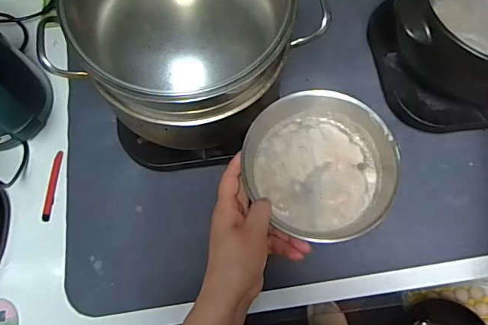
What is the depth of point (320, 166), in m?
0.459
